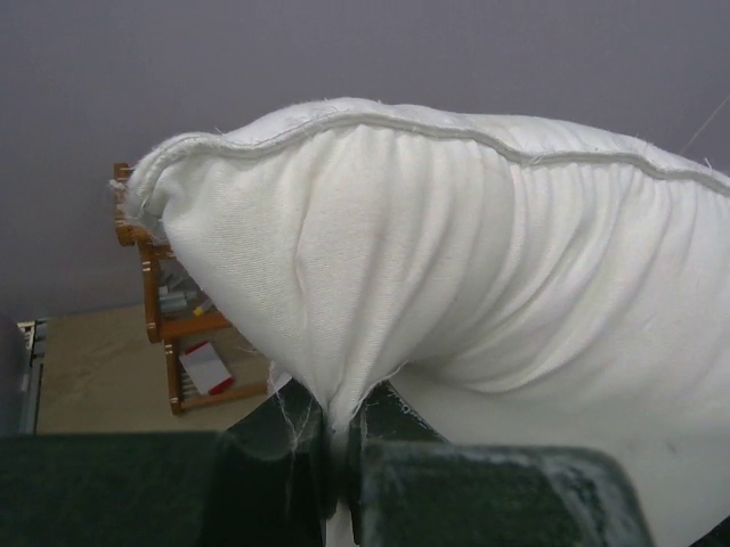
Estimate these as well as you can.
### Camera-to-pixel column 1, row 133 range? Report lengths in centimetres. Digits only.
45.0

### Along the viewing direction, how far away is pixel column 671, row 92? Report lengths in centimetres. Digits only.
75.8

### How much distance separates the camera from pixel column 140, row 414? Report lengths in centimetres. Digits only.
62.5

